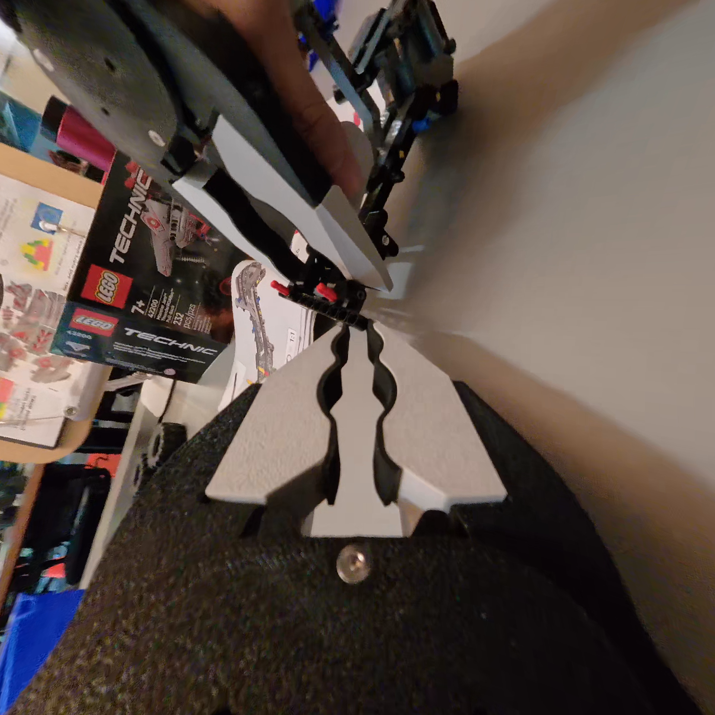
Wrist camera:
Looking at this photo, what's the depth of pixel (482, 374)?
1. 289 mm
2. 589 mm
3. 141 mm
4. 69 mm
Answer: 3
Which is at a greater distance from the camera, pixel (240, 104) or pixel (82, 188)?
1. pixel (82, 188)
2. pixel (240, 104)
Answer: 1
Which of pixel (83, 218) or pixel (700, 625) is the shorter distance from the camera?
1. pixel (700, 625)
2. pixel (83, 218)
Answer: 1
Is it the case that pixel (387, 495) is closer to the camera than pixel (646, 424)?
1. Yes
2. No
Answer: 1
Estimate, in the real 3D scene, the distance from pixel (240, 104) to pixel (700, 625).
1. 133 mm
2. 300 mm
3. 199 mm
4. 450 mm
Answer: 3
